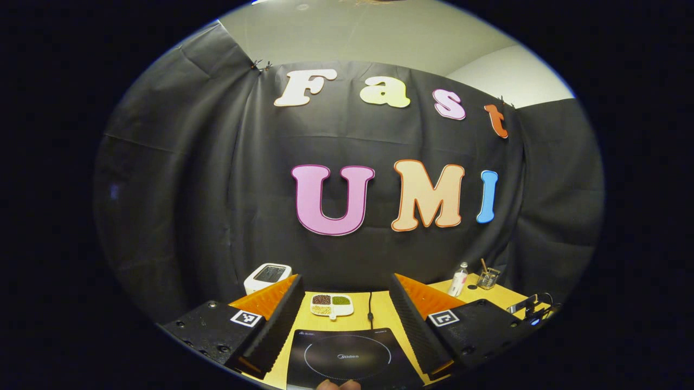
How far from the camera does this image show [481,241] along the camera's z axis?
2.303 feet

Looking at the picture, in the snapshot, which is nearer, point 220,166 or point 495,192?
point 220,166

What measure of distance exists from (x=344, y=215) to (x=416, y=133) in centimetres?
50.3

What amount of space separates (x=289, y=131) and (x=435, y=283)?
1083mm

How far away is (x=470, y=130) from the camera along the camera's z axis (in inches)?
26.30

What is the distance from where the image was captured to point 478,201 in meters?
0.684

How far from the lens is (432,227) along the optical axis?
2.225 feet

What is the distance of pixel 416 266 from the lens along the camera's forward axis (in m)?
0.690

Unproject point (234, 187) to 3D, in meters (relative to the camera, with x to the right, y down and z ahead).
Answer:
(-0.507, -0.045, 0.657)

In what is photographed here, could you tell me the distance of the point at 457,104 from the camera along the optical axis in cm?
66.6

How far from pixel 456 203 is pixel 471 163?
0.252 metres

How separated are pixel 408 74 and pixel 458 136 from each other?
1.518 feet

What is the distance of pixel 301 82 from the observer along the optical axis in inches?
26.71

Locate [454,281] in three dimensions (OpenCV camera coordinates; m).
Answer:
(0.448, 0.405, 0.541)

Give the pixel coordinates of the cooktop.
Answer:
(347,357)

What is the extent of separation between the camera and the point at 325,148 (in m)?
0.670
